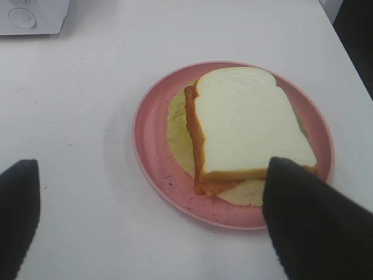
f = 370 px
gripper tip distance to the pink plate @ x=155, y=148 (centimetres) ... 28.7
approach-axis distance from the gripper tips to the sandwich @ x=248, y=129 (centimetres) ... 22.3
